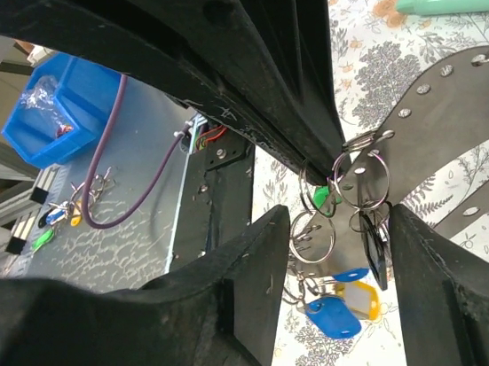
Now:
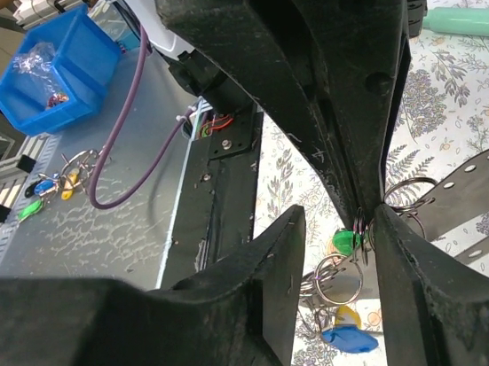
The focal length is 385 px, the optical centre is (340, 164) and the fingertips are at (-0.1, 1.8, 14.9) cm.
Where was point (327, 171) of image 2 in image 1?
[247, 128]
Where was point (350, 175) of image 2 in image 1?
[271, 125]
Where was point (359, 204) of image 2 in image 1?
[303, 155]
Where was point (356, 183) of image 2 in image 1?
[283, 133]
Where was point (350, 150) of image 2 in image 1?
[251, 98]
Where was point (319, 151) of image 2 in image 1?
[224, 109]
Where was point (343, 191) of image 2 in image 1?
[276, 145]
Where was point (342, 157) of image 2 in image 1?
[250, 109]
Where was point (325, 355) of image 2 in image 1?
[327, 359]
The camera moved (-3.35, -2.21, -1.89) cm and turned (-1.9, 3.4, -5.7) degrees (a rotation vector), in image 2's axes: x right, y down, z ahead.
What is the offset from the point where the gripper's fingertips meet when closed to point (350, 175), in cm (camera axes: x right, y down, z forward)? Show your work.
Match in image 1: (271, 125)
Lens distortion: small
Without the rotation = (271, 125) rotated by (1.9, -3.4, 5.7) degrees = (252, 104)
Shift in x = 252 - 350 = -98 px
Pixels from centre = 252 - 340 = -88 px
Depth = (focal length * move right - pixels from centre * move ahead) / shift = (385 * (-3.35) - (-88) * (-1.89)) / (-98) = (-1289.75 - 166.32) / (-98) = -1456.07 / (-98) = 14.9 cm
Right of the camera = (x - centre x) * depth / focal length = (350 - 340) * 14.9 / 385 = 0.4 cm
Down from the camera = (y - centre y) * depth / focal length = (175 - 164) * 14.9 / 385 = 0.4 cm
From the fingertips = (right, down, depth) - fingertips = (0.4, 0.4, 14.9) - (-0.1, 1.8, 14.9) = (0.5, -1.4, 0.0) cm
Is that point where the fingertips would close? maybe
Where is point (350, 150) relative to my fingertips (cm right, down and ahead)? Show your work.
Match in image 1: (251, 98)
Lens distortion: small
Without the rotation = (251, 98) rotated by (1.9, -3.4, 5.7) degrees = (234, 74)
Shift in x = 234 - 350 = -116 px
Pixels from centre = 234 - 340 = -106 px
Depth = (focal length * move right - pixels from centre * move ahead) / shift = (385 * (-3.35) - (-106) * (-1.89)) / (-116) = (-1289.75 - 200.34) / (-116) = -1490.09 / (-116) = 12.8 cm
Right of the camera = (x - centre x) * depth / focal length = (350 - 340) * 12.8 / 385 = 0.3 cm
Down from the camera = (y - centre y) * depth / focal length = (150 - 164) * 12.8 / 385 = -0.5 cm
From the fingertips = (right, down, depth) - fingertips = (0.3, -0.5, 12.8) - (-0.1, 1.8, 14.9) = (0.4, -2.3, -2.1) cm
Is that point where the fingertips would close? no
